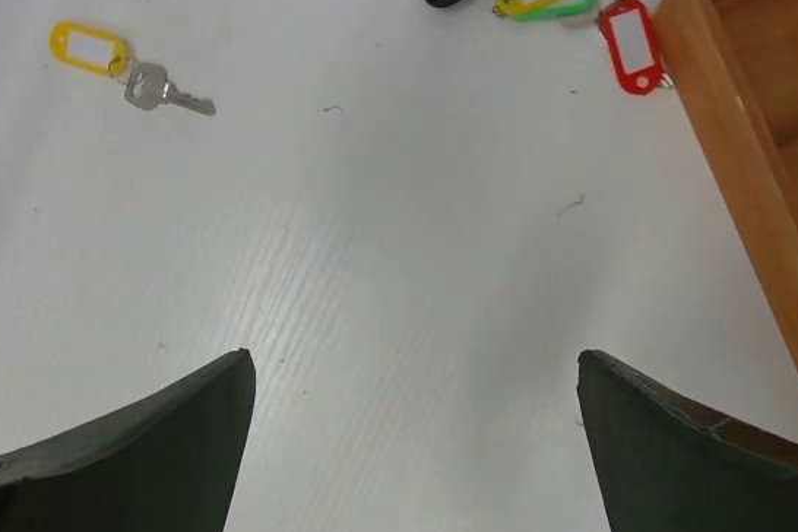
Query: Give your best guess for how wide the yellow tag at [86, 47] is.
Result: 2.2 cm
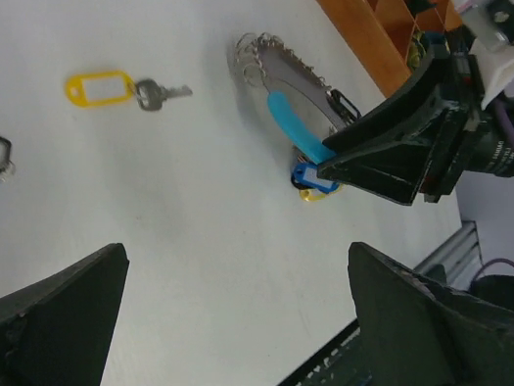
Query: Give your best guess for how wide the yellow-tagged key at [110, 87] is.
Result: 2.3 cm
